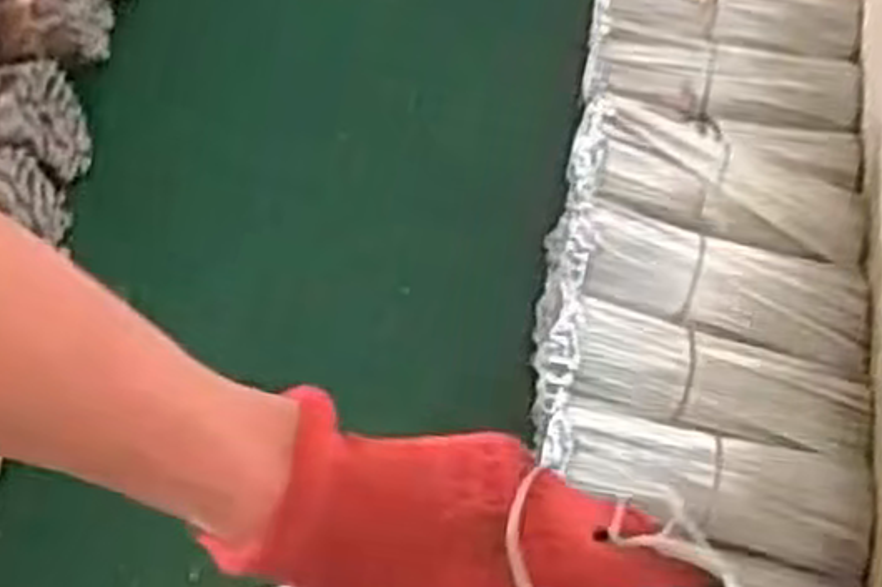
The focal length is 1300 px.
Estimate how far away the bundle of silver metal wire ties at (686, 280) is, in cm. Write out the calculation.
Edge pixels: (552, 233), (867, 328)
Actual span ≈ 33.0 cm
Span in pixels = √((867 − 552)² + (328 − 233)²) = 329 px
Depth = focal length × actual span / span in pixels = 1300 × 33.0 / 329 = 130.4 cm
